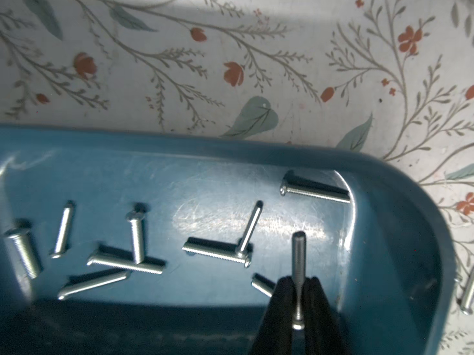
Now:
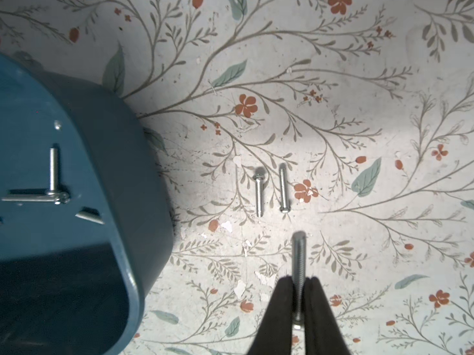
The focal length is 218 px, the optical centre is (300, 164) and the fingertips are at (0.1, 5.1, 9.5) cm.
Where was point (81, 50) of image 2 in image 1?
[328, 112]
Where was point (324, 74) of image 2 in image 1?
out of view
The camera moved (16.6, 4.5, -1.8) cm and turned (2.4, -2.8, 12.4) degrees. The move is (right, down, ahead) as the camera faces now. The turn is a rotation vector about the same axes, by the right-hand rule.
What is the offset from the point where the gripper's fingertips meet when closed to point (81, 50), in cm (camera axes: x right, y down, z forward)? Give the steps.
Same point in image 1: (328, 112)
Lens distortion: small
Corrected for the turn = (328, 112) rotated by (-2.4, 2.8, -12.4) degrees = (328, 115)
Disparity in x = 328 - 81 = 247 px
Pixels from centre = 328 - 300 = 28 px
Depth = (focal length * move right - pixels from centre * move ahead) / disparity = (218 * 16.6 - 28 * (-1.8)) / 247 = (3618.8 - (-50.4)) / 247 = 3669.2 / 247 = 14.9 cm
Right of the camera: about -15.1 cm
Down from the camera: about -7.3 cm
Offset = (right, down, depth) - fingertips = (-15.1, -7.3, 14.9) - (0.1, 5.1, 9.5) = (-15.2, -12.4, 5.4) cm
Is that point where the fingertips would close? no
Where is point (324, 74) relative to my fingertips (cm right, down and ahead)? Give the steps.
Same point in image 1: out of view, so can't triangulate
Depth: about 15.7 cm
Right of the camera: about 1.7 cm
Down from the camera: about -6.1 cm
Offset = (right, down, depth) - fingertips = (1.7, -6.1, 15.7) - (0.1, 5.1, 9.5) = (1.6, -11.2, 6.2) cm
Is that point where the fingertips would close? no
